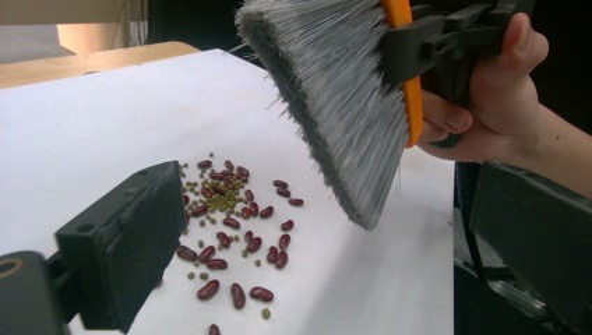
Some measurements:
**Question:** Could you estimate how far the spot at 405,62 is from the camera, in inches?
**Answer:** 5.1 in

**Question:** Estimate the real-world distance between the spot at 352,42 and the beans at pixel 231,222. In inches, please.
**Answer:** 7.5 in

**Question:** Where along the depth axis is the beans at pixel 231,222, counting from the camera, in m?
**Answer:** 0.262 m

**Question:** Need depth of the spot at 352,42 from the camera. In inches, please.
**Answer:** 4.5 in

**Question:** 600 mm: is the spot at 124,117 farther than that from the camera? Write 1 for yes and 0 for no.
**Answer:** 0

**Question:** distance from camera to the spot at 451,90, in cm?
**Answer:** 18.9 cm

